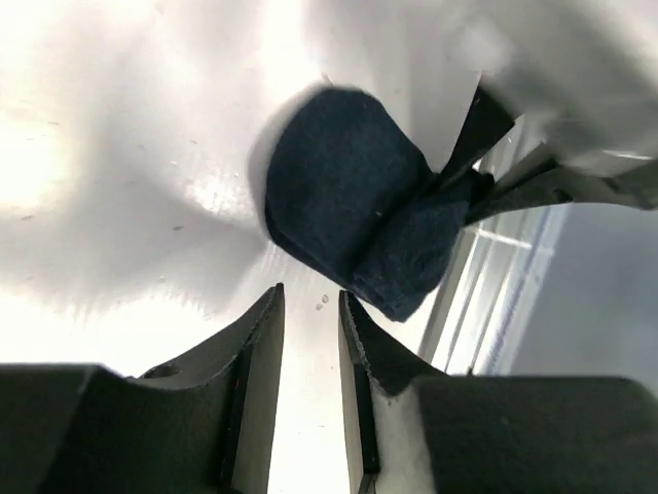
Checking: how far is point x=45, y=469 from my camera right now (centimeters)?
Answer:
About 3.0 centimeters.
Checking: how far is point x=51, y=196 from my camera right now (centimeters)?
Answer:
About 14.1 centimeters.
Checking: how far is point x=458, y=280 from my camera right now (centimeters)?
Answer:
About 26.3 centimeters.
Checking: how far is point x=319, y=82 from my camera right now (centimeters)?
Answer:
About 18.1 centimeters.
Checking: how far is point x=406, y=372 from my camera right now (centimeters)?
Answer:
About 7.6 centimeters.
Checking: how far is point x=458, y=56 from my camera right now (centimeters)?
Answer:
About 21.8 centimeters.
